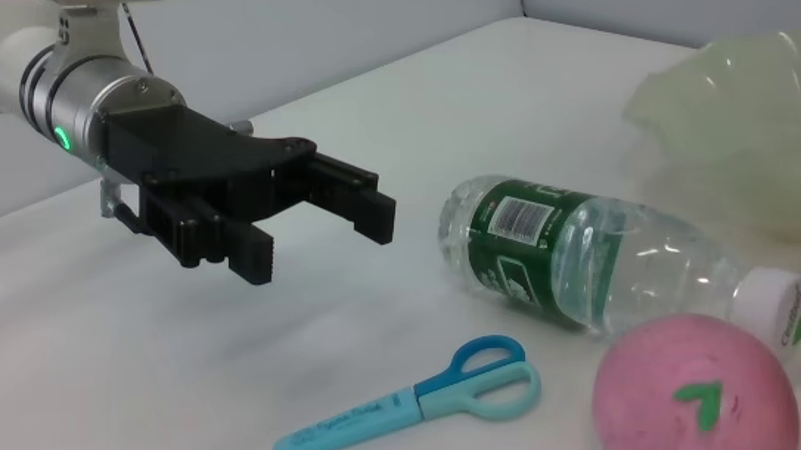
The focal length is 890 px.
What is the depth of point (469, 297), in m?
0.486
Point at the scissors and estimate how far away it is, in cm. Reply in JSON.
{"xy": [452, 393], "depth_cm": 40.1}
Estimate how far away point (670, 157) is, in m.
0.484
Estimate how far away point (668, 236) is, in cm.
39.1
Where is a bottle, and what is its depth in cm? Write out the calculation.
Position in the image: (609, 264)
Opposite edges: (607, 334), (637, 206)
Apparent size = sqrt((637 - 607)^2 + (334 - 206)^2) = 131 px
Real size: about 5.9 cm
Distance = focal length * real size / apparent size = 890 * 5.9 / 131 = 40.1 cm
